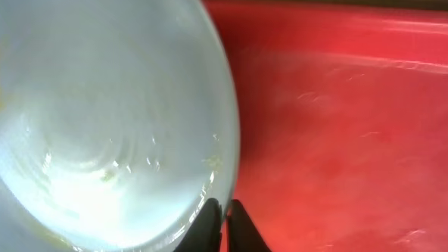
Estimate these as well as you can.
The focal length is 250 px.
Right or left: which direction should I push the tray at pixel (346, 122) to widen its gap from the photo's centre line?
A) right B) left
A)
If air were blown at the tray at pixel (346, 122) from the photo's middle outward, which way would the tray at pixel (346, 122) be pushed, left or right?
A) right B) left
A)
